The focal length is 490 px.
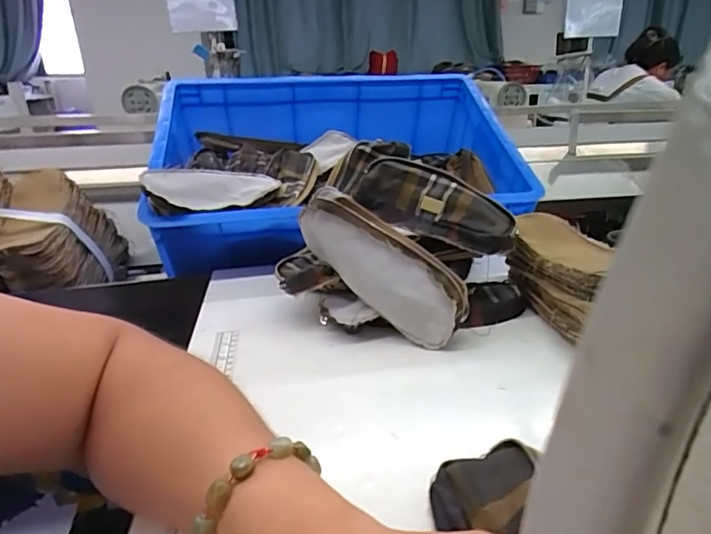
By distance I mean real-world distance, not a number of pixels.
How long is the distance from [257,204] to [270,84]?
276 mm

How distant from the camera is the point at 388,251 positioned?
47.5 centimetres

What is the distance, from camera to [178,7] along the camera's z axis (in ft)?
5.718

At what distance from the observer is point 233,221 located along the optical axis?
614 mm

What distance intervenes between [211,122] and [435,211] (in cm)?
50.5

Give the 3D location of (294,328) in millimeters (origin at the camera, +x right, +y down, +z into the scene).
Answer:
(-61, 62, 504)

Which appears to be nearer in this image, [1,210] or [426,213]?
[426,213]

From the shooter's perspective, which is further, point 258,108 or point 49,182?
point 258,108

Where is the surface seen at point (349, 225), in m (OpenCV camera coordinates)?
(-0.006, -0.040, 0.485)

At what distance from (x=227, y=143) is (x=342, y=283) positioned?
441mm

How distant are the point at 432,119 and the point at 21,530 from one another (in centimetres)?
90.6

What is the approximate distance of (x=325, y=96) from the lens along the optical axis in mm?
862

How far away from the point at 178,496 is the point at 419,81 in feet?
2.559

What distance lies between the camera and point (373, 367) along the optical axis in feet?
1.437

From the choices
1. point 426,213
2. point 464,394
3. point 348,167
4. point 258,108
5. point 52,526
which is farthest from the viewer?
point 258,108

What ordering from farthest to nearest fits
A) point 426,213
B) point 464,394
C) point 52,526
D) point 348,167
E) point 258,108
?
point 258,108
point 52,526
point 348,167
point 426,213
point 464,394

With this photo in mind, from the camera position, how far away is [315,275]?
1.592ft

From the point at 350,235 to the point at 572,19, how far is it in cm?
202.1

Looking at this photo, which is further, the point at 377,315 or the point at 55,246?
the point at 55,246

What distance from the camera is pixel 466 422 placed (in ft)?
1.317

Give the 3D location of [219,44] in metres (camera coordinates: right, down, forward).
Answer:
(-0.449, -0.736, 1.668)

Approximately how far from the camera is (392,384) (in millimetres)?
419

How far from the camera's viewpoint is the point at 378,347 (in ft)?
1.512
